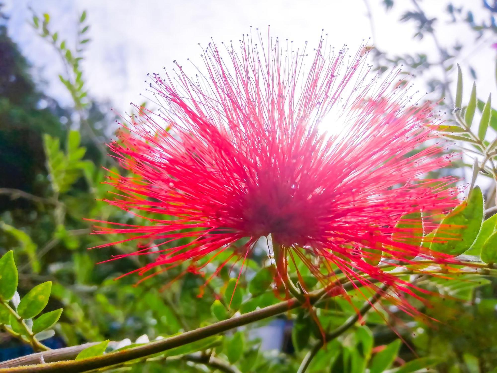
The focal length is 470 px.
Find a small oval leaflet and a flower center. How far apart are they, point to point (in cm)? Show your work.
Small oval leaflet: pixel (460, 226), depth ≈ 8.9 cm
Flower center: pixel (278, 215), depth ≈ 10.2 cm
Gap in the image plane ≈ 3.4 cm
Depth gap = 10.2 - 8.9 = 1.3 cm
Straight-line distance = √(gap in the image plane² + depth gap²) = √(3.4² + 1.3²) = 3.6 cm
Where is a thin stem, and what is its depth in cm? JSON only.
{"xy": [283, 270], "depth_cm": 9.9}
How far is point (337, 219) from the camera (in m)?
0.105
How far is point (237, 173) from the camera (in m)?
0.105
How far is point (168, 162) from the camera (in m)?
0.105
